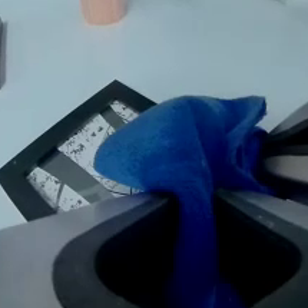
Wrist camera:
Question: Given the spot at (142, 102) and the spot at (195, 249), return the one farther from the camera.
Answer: The spot at (142, 102)

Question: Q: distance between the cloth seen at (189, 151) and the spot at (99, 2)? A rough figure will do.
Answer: 9 inches

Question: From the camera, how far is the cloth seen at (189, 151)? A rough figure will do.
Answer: 4 inches

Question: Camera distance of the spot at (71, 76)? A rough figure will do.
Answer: 8 inches

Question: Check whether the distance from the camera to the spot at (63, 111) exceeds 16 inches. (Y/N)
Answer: N

